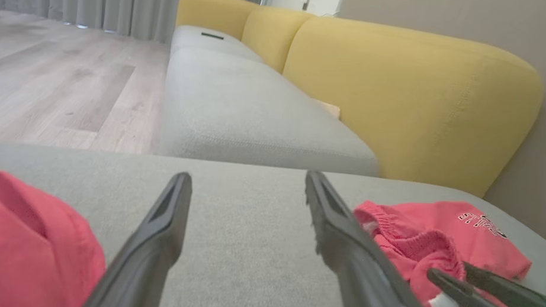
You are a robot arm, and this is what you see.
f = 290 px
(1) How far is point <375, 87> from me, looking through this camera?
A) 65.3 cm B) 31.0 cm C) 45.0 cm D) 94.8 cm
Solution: D) 94.8 cm
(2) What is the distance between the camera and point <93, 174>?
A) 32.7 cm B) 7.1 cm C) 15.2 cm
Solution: A) 32.7 cm
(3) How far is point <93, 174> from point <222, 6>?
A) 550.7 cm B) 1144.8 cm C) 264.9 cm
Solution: C) 264.9 cm
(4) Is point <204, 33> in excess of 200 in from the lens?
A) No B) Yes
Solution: A) No
